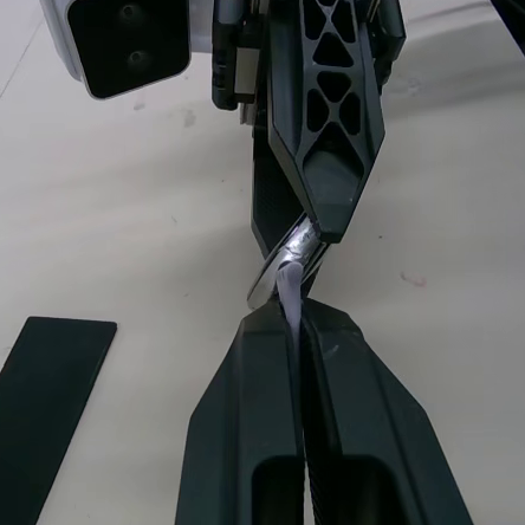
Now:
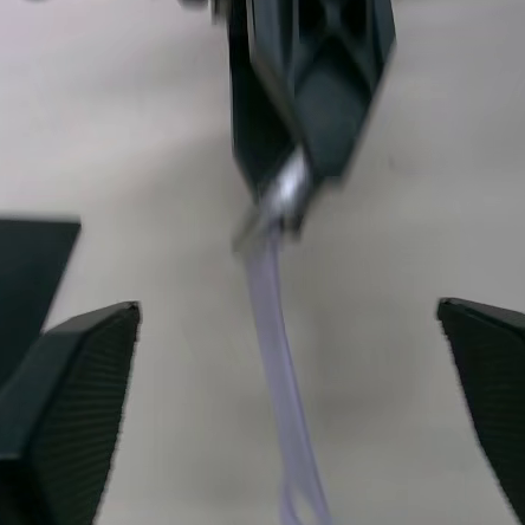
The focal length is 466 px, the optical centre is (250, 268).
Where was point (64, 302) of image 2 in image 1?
[98, 400]
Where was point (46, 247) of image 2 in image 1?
[84, 348]
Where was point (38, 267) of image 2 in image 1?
[75, 367]
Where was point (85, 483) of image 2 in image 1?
on the gripper
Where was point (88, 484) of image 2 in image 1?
on the gripper
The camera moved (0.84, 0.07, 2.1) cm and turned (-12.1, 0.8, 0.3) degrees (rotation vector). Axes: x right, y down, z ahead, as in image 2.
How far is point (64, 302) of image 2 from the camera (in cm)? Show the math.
Match in image 1: (98, 400)
Lens distortion: small
Without the rotation = (98, 400) rotated by (12.1, -0.8, -0.3) degrees = (97, 299)
Shift in x = 97 - 64 = 33 px
Pixels from centre = 97 - 250 = -153 px
Depth = (focal length · move right - pixels from centre · move ahead) / shift = (466 · 0.84 - (-153) · 2.1) / 33 = (391.44 - (-321.3)) / 33 = 712.74 / 33 = 21.6 cm
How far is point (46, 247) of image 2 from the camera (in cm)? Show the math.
Match in image 1: (84, 348)
Lens distortion: small
Without the rotation = (84, 348) rotated by (12.1, -0.8, -0.3) degrees = (79, 250)
Shift in x = 79 - 46 = 33 px
Pixels from centre = 79 - 250 = -171 px
Depth = (focal length · move right - pixels from centre · move ahead) / shift = (466 · 0.84 - (-171) · 2.1) / 33 = (391.44 - (-359.1)) / 33 = 750.54 / 33 = 22.7 cm
